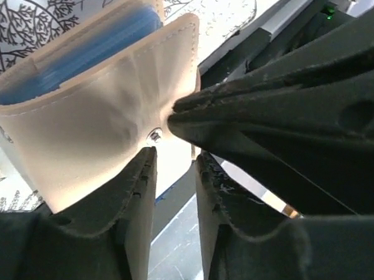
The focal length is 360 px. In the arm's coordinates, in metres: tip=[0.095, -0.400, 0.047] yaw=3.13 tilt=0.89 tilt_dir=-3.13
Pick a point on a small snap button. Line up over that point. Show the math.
Small snap button: pixel (155, 134)
Where the gripper would land: (154, 141)
Error right in the picture ≈ 0.002 m
Error up in the picture ≈ 0.003 m
Picture right, in the arm's axes = (cos(yaw), sin(yaw)) = (cos(3.13), sin(3.13)) = (-1.000, 0.012)
Picture up, in the arm's axes = (-sin(yaw), cos(yaw)) = (-0.012, -1.000)
Move = error right × picture right + error up × picture up = 0.002 × (-1.000, 0.012) + 0.003 × (-0.012, -1.000) = (-0.002, -0.003) m
Target = tip + move = (0.095, -0.400) + (-0.002, -0.003) = (0.093, -0.403) m
Distance to move = √((-0.002)² + (-0.003)²) = 0.004 m
Lined up to begin with (within 0.02 m)? 0.004 < 0.02, so yes
